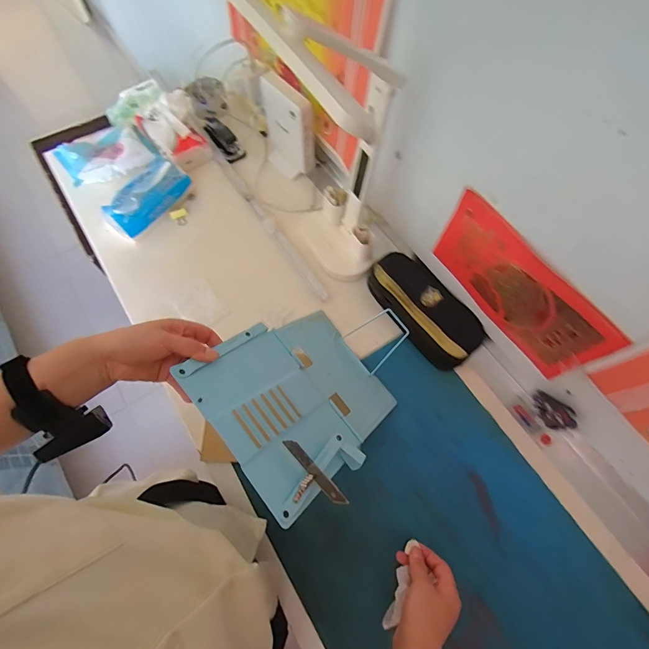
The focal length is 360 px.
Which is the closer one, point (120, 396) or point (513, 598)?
point (513, 598)

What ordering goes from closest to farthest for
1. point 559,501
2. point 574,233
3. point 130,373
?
point 130,373 < point 559,501 < point 574,233

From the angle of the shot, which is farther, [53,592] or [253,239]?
[253,239]

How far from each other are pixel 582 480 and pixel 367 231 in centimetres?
57.7

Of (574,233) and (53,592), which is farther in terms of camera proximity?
(574,233)

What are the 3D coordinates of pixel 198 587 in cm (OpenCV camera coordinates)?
(-8.7, 18.1, 25.0)

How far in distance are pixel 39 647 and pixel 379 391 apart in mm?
475

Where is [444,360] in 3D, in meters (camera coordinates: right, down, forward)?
(0.205, 0.062, 0.618)

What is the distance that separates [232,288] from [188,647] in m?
0.519

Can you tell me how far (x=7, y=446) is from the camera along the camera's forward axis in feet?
1.139

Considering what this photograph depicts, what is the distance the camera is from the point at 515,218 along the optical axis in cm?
64.0

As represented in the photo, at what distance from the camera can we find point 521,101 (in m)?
0.554

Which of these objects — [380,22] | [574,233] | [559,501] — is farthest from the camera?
[574,233]

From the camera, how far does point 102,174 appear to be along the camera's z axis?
0.721 m

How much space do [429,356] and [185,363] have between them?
0.404 m

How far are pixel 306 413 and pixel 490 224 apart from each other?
35.5 centimetres

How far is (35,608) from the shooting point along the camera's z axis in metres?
0.173

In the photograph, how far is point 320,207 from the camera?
719 mm

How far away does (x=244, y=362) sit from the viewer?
0.456m

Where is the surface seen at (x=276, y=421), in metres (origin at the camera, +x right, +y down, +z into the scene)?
(-0.057, 0.115, 0.429)

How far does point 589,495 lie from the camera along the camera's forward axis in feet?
2.049

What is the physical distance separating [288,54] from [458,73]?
356 mm

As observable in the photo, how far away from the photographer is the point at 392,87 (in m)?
0.443
